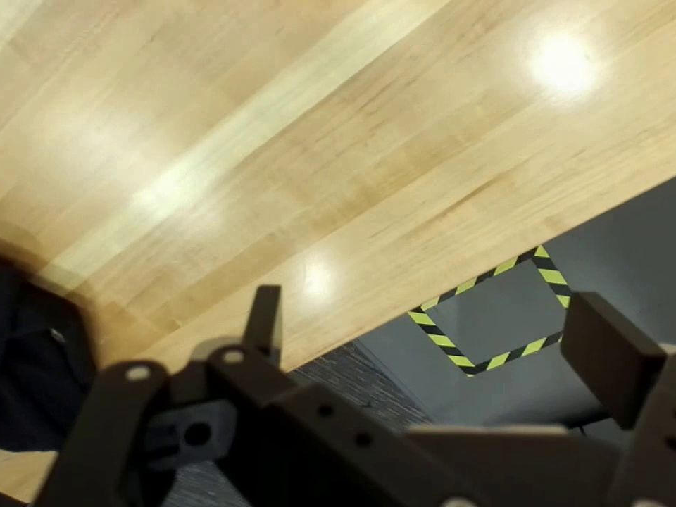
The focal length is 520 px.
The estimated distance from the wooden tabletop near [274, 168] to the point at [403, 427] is 211.2 cm.
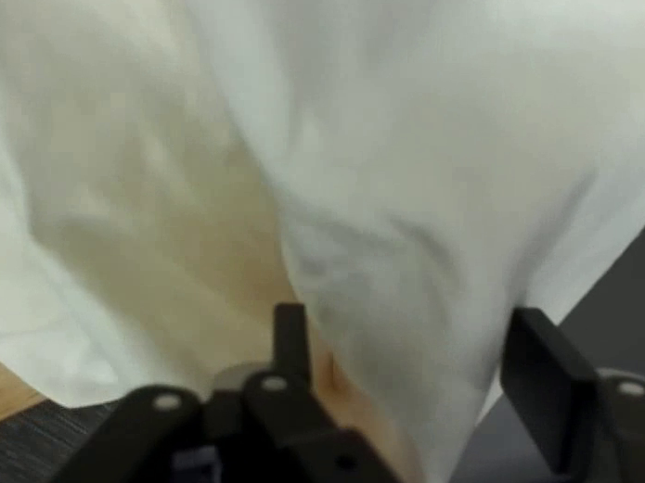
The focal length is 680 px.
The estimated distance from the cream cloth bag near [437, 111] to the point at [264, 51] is 4.2 cm.
